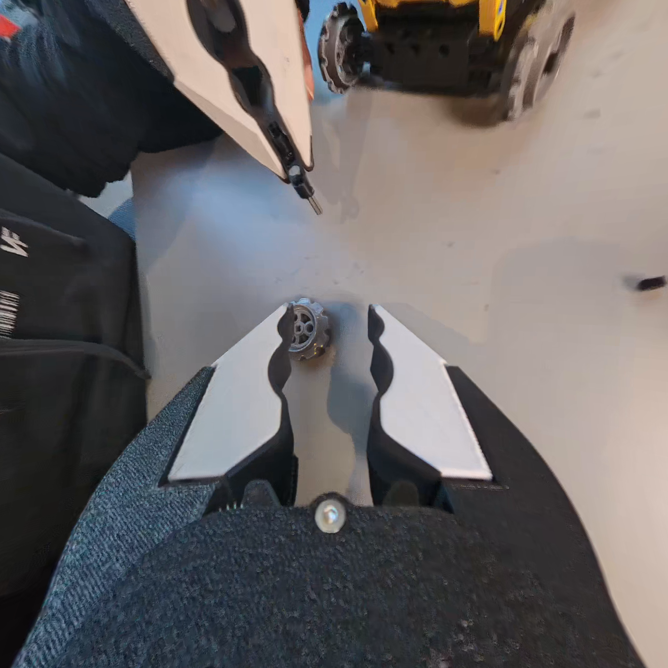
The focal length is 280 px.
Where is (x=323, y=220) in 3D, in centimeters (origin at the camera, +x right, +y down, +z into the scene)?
(-0.8, -7.8, 19.2)

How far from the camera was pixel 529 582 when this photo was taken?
0.044m

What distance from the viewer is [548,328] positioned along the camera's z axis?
129mm

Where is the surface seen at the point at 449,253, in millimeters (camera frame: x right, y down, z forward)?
(63, -44, 153)

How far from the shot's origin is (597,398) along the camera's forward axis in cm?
11.8

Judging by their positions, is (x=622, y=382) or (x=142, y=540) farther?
(x=622, y=382)

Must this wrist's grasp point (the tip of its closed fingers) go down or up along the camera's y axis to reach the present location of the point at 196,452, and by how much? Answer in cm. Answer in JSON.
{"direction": "down", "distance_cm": 4.2}

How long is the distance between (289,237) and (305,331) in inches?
3.00

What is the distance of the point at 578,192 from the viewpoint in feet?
0.426

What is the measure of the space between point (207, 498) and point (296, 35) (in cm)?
17.9

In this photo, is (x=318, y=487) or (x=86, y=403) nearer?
(x=318, y=487)

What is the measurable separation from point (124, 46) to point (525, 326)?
34.1cm

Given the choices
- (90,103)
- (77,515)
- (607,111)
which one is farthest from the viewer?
(90,103)

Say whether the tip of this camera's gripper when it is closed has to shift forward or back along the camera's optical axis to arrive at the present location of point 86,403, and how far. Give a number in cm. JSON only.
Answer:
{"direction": "forward", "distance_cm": 7.0}

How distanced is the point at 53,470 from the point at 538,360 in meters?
0.321

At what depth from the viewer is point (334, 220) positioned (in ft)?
0.618

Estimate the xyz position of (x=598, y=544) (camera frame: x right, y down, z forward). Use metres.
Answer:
(0.106, 0.085, 0.113)

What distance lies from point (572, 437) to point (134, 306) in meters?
0.343

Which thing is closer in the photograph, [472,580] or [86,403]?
[472,580]

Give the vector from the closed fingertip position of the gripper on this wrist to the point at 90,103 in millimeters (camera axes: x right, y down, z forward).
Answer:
(-220, -195, 102)

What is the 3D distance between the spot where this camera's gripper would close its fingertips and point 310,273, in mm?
50

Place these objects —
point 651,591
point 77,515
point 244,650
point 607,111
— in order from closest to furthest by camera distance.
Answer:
point 244,650 < point 651,591 < point 607,111 < point 77,515

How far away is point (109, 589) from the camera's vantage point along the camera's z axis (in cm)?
4.6

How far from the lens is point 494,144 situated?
0.149 metres

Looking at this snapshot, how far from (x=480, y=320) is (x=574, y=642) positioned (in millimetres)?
122

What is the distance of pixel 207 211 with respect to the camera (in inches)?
9.80

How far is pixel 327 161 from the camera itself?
0.646 ft
